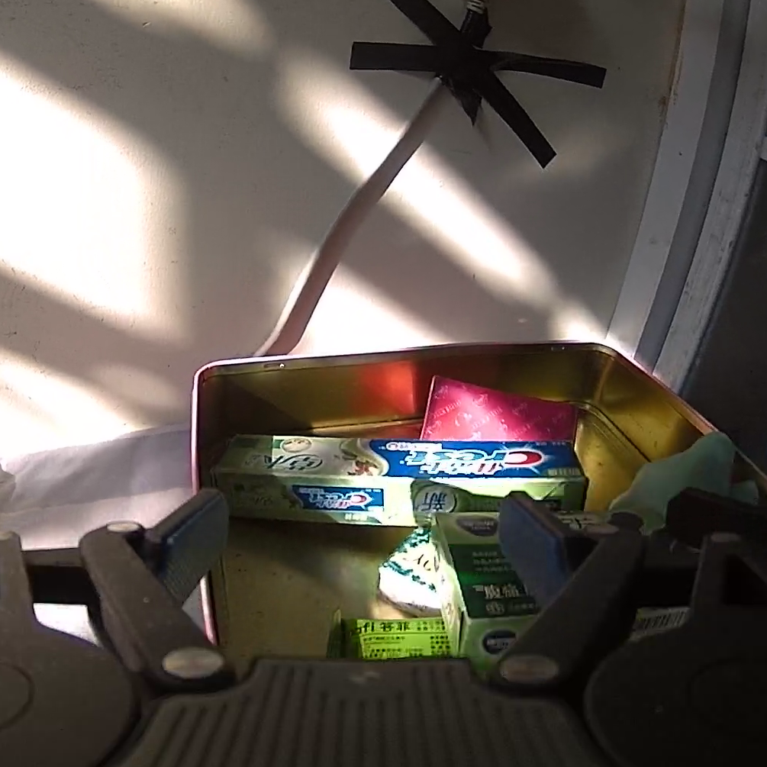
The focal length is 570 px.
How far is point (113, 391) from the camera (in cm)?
36.1
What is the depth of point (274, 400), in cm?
35.6
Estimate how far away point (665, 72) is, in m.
0.427
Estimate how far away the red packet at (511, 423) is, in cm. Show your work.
Actual size ≈ 9.4 cm
Edge pixels: (427, 407), (574, 435)
Apparent size = √((574 - 427)² + (435 - 407)²) = 150 px
Depth = focal length · actual size / apparent size = 570 · 9.4 / 150 = 35.7 cm
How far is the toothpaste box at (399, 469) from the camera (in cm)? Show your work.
Actual size ≈ 4.7 cm
Edge pixels: (398, 525), (400, 439)
Apparent size = √((400 - 398)² + (525 - 439)²) = 86 px
Depth = focal length · actual size / apparent size = 570 · 4.7 / 86 = 31.2 cm
